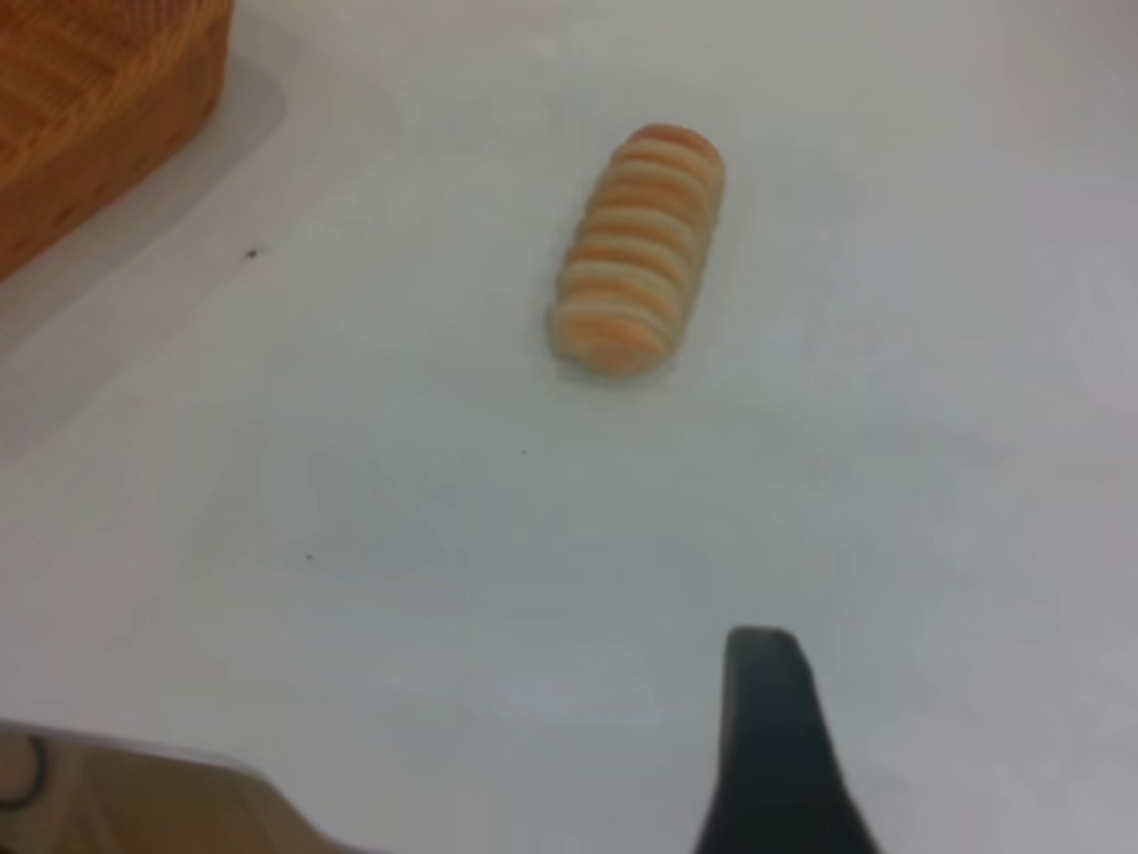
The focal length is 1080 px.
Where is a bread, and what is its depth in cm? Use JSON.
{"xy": [633, 262], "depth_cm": 49.1}
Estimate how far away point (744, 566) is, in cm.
45.7
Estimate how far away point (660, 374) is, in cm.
50.6
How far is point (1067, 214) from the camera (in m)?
0.561
